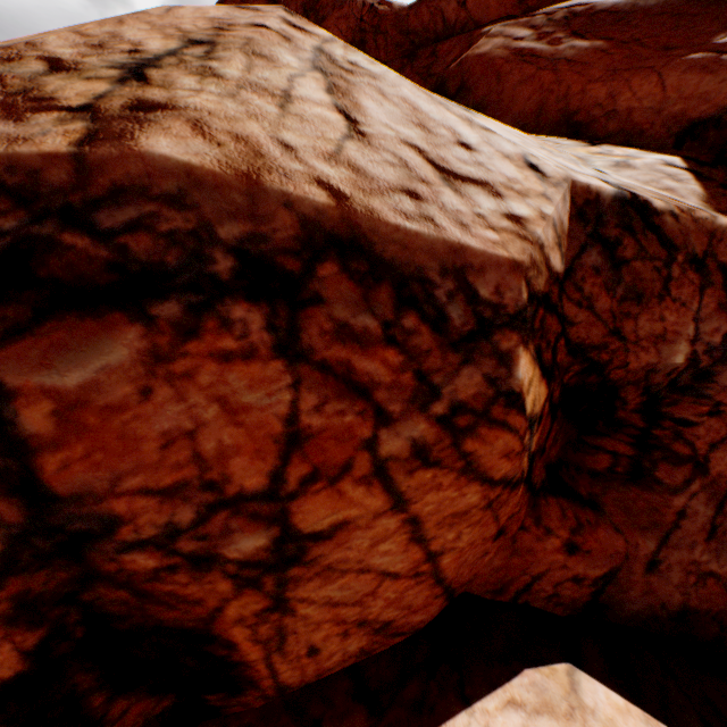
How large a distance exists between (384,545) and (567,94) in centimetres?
1034

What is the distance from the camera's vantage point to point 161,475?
2527 millimetres

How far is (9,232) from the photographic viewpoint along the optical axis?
228cm

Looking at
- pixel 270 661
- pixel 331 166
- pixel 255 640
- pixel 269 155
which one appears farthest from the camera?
pixel 270 661

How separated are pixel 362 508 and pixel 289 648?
1.70m

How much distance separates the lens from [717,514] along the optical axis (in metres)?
4.68

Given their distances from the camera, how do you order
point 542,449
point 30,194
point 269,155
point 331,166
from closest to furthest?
point 30,194 → point 269,155 → point 331,166 → point 542,449

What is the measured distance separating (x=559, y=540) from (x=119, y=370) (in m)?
4.93

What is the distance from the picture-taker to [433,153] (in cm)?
372

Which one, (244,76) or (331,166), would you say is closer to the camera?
(331,166)

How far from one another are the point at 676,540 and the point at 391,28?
54.3 feet

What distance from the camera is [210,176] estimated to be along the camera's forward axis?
98.5 inches

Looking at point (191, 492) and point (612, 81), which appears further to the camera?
point (612, 81)

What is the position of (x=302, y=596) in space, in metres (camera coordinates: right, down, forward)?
(-0.53, 2.02, 3.15)

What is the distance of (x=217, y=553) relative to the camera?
2.71 meters

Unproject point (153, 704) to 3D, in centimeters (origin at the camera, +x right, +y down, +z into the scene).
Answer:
(-189, 308, 328)

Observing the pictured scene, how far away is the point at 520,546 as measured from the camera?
4371 mm

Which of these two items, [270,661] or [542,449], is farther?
[542,449]

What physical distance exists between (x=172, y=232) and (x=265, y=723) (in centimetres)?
456

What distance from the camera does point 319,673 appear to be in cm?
374

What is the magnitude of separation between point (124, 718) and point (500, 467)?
395cm

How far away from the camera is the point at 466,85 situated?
395 inches

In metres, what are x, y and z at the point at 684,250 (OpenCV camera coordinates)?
(4.41, -1.55, 5.00)
